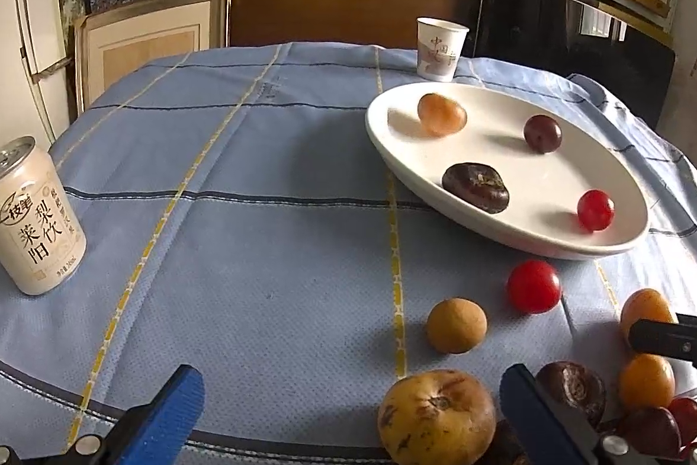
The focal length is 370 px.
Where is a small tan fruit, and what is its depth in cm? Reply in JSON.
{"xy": [456, 325], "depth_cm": 16.3}
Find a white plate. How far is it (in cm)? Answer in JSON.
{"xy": [545, 186], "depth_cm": 28.1}
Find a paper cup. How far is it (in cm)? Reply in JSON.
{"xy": [440, 39], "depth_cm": 40.6}
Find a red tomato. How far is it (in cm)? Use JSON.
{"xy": [532, 282], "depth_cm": 18.1}
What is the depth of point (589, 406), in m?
0.138
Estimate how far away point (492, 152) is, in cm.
31.0
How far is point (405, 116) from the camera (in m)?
0.312
